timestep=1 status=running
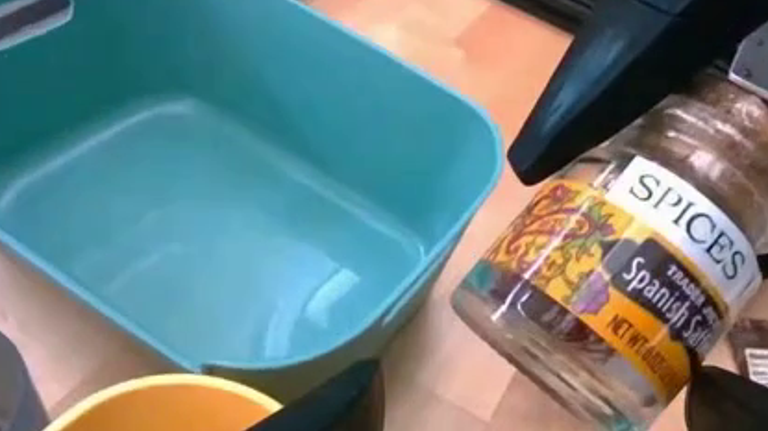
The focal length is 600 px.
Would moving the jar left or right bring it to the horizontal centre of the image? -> Left
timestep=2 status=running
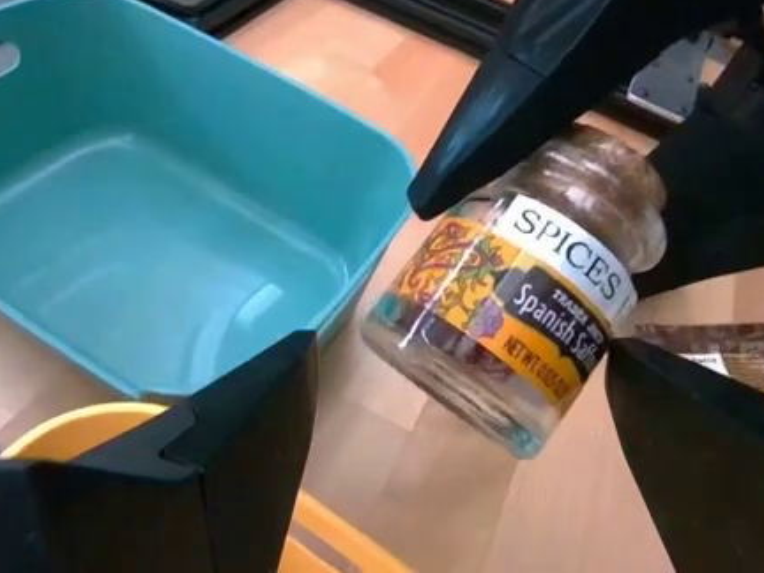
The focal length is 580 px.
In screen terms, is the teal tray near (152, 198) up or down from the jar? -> Up
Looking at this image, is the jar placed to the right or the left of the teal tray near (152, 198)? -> Right
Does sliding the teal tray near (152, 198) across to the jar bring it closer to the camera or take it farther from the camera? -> Closer
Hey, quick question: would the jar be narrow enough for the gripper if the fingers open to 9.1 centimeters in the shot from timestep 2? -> Yes
